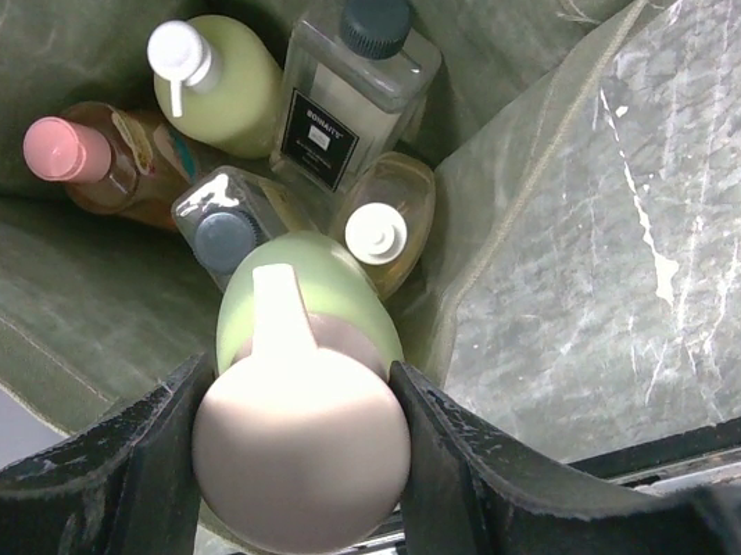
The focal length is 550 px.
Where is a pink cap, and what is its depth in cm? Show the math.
Location: (64, 151)
Edges: (23, 147), (112, 152)
Span in the image = √((112 − 23)² + (152 − 147)²) = 89 px
True span ≈ 4.2 cm
Distance = focal length × true span ÷ span in the image = 550 × 4.2 ÷ 89 = 26.0 cm
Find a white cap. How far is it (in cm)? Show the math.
Location: (375, 235)
Edges: (344, 233), (407, 233)
Span in the image = 407 − 344 = 63 px
True span ≈ 3.0 cm
Distance = focal length × true span ÷ span in the image = 550 × 3.0 ÷ 63 = 26.2 cm
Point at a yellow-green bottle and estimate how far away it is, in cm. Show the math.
Location: (218, 77)
Edges: (204, 142), (220, 16)
Span in the image = √((220 − 204)² + (142 − 16)²) = 127 px
True span ≈ 7.5 cm
Distance = focal length × true span ÷ span in the image = 550 × 7.5 ÷ 127 = 32.5 cm
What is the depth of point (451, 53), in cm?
26.9
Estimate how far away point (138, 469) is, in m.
0.077
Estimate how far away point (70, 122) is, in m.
0.260
